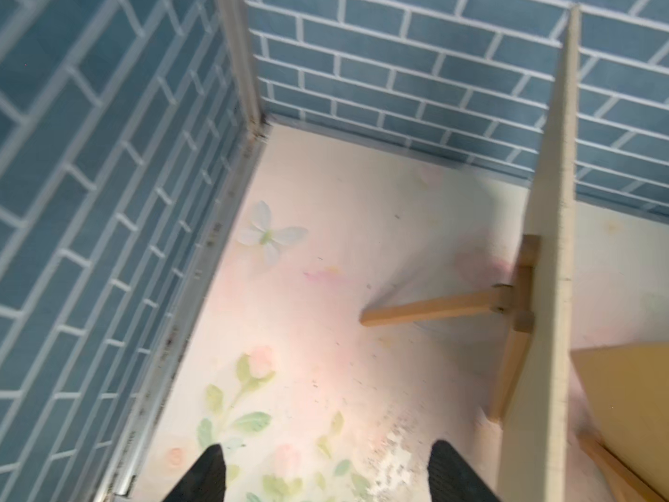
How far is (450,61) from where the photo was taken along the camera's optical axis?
0.477 metres

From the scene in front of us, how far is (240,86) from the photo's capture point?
0.566 meters

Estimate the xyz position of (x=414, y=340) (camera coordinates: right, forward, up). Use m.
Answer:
(0.124, 0.489, -0.132)

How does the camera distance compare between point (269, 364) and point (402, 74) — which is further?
point (402, 74)

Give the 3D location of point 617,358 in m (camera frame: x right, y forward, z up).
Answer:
(0.284, 0.320, -0.101)

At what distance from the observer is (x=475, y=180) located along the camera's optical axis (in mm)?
615

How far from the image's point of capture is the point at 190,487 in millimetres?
71

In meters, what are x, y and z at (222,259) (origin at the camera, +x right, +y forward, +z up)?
(-0.191, 0.530, -0.015)

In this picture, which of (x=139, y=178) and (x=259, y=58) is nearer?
(x=139, y=178)

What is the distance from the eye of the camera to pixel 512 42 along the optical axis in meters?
0.436

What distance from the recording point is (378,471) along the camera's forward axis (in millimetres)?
420

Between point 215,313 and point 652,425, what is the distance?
525 millimetres

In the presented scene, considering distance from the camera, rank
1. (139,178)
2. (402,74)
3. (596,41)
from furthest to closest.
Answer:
1. (402,74)
2. (596,41)
3. (139,178)

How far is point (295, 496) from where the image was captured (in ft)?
1.328

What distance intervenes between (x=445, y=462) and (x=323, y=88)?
1.937ft

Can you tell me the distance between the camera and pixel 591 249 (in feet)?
1.892

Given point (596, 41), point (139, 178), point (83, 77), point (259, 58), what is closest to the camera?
point (83, 77)

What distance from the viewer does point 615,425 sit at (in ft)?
1.187

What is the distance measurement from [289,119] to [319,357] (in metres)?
0.440

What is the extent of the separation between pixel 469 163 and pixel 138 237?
57.9 centimetres

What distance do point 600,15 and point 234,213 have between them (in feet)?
1.816

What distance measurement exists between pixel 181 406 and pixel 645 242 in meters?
0.829
